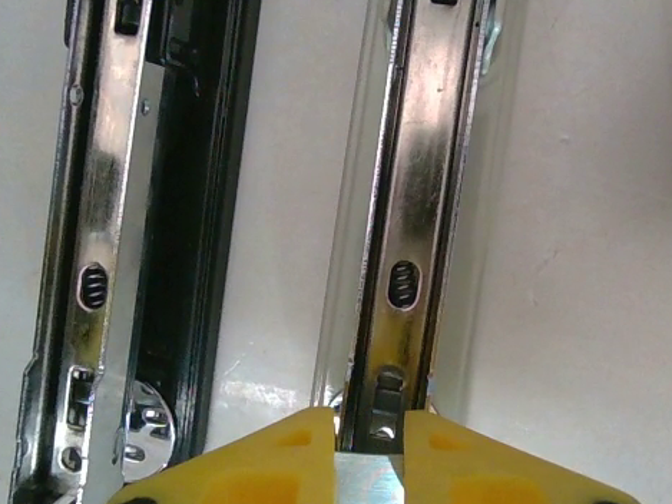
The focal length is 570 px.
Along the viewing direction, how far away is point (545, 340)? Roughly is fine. Around 5in.
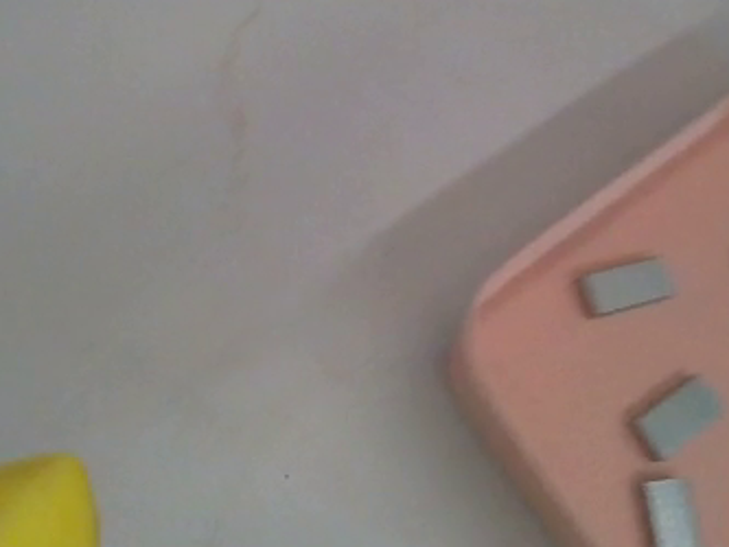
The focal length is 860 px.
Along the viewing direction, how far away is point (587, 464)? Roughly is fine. Around 10in.
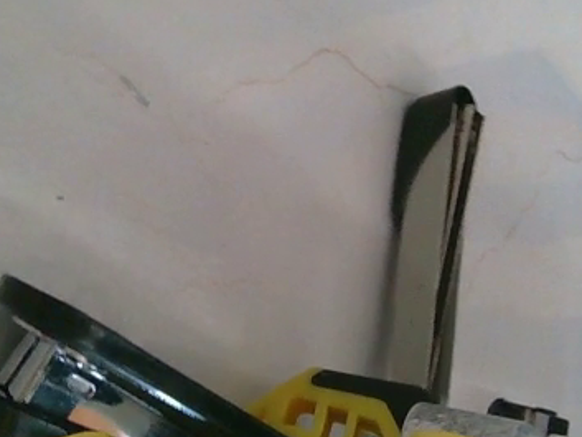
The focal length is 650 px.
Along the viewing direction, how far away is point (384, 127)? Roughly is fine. Around 12in.
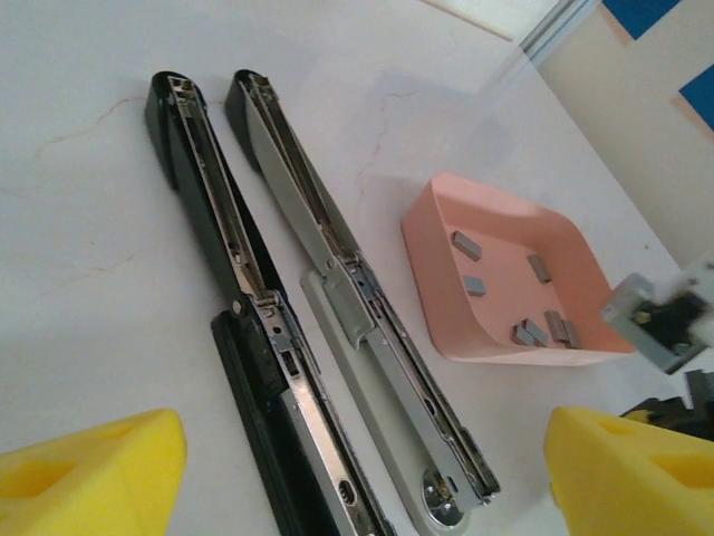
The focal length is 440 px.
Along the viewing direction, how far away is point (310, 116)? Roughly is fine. Around 13in.
